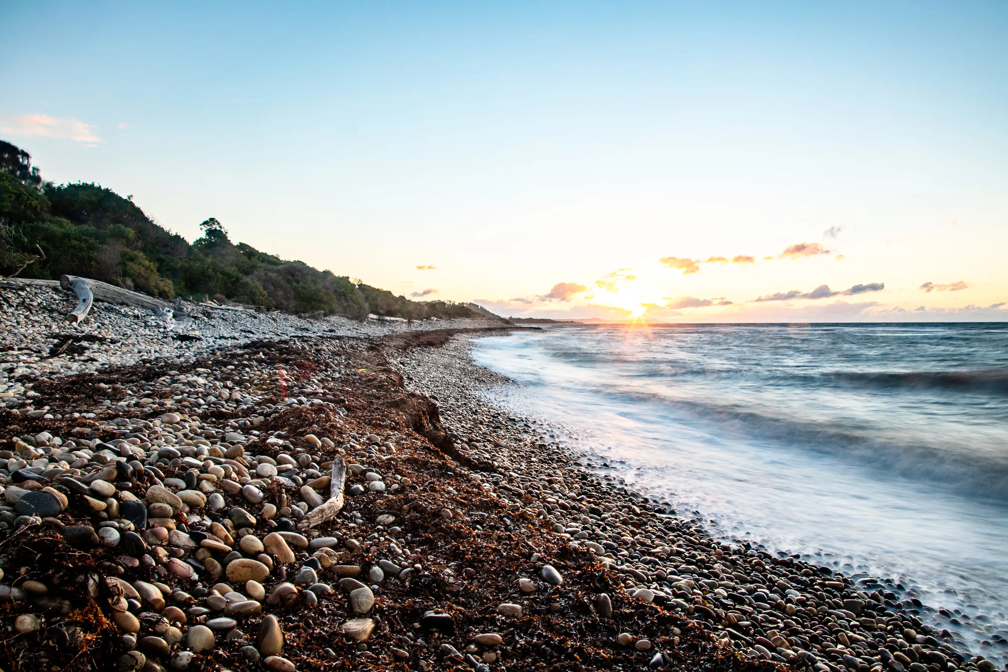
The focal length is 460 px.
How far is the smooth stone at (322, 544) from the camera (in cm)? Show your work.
Opposite edges: (308, 546), (338, 541)
Real span ~ 19.4 cm
Span in the image = sqrt((338 - 308)**2 + (546 - 541)**2) = 30 px
Depth = focal length * real span / span in the image = 460 * 19.4 / 30 = 297.5 cm
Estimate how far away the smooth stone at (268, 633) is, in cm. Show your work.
Opposite edges: (268, 614), (272, 655)
Real span ~ 18.5 cm
Span in the image = sqrt((272 - 268)**2 + (655 - 614)**2) = 41 px
Depth = focal length * real span / span in the image = 460 * 18.5 / 41 = 207.6 cm
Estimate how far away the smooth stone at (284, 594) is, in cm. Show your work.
Opposite edges: (266, 598), (298, 598)
Real span ~ 16.6 cm
Span in the image = 298 - 266 = 32 px
Depth = focal length * real span / span in the image = 460 * 16.6 / 32 = 238.6 cm
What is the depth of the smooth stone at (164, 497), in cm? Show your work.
Opposite edges: (146, 491), (181, 505)
Real span ~ 22.3 cm
Span in the image = sqrt((181 - 146)**2 + (505 - 491)**2) = 38 px
Depth = focal length * real span / span in the image = 460 * 22.3 / 38 = 269.9 cm
